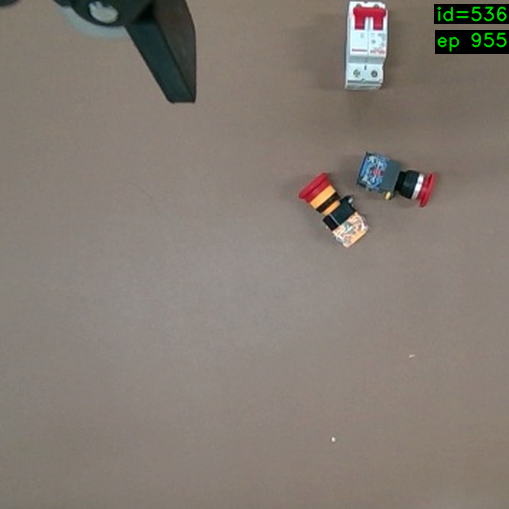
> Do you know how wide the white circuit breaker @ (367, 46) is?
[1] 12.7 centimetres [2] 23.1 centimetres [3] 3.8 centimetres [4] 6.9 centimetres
3
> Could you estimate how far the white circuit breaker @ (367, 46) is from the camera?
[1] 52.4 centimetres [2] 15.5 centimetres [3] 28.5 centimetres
1
